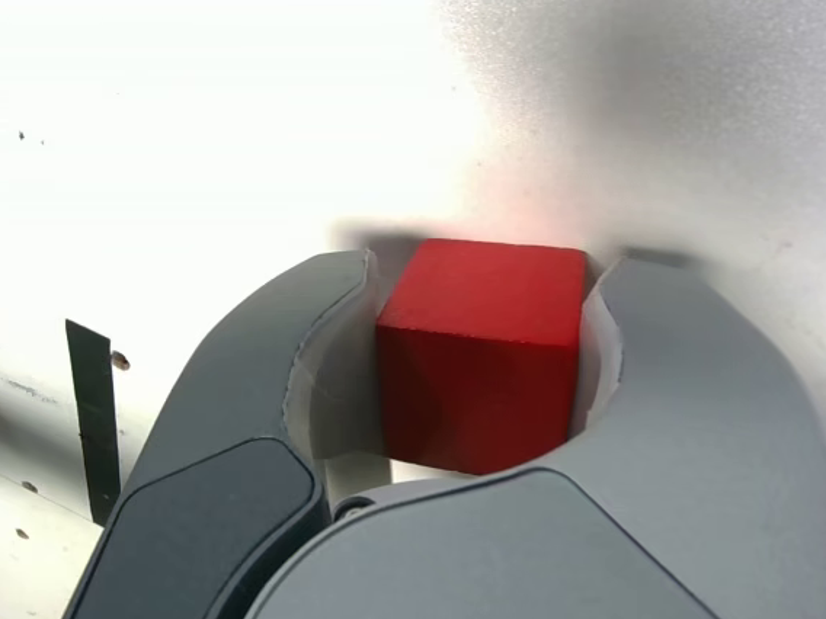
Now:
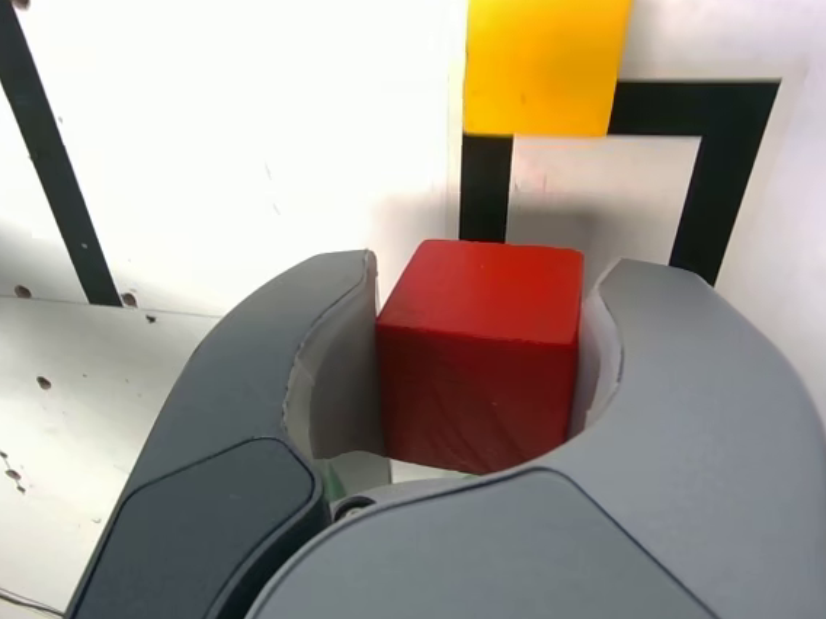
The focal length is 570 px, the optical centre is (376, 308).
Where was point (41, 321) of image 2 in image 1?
[39, 507]
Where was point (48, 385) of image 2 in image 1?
[26, 537]
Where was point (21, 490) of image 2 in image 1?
out of view
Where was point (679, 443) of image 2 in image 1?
on the gripper
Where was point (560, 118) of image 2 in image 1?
out of view
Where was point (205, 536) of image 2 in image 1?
on the gripper
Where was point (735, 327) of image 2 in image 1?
on the gripper
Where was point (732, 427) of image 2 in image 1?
on the gripper
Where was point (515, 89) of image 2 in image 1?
out of view
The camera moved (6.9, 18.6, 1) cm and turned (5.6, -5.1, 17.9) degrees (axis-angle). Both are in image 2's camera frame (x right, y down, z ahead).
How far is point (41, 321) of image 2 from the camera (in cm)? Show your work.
Same point in image 1: (39, 507)
Lens distortion: small
Corrected for the turn = (39, 507) rotated by (-5.6, 5.1, -17.9) degrees = (174, 649)
Parallax in y = 649 - 321 = 328 px
Pixels from centre = 649 - 308 = 341 px
Depth = (focal length * move down - pixels from centre * move ahead) / parallax = (570 * 18.6 - 341 * 1) / 328 = (10602 - 341) / 328 = 10261 / 328 = 31.3 cm
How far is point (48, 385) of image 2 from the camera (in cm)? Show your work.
Same point in image 1: (26, 537)
Lens distortion: small
Corrected for the turn = (26, 537) rotated by (-5.6, 5.1, -17.9) degrees = (170, 684)
Parallax in y = 684 - 385 = 299 px
Pixels from centre = 684 - 308 = 376 px
Depth = (focal length * move down - pixels from centre * move ahead) / parallax = (570 * 18.6 - 376 * 1) / 299 = (10602 - 376) / 299 = 10226 / 299 = 34.2 cm
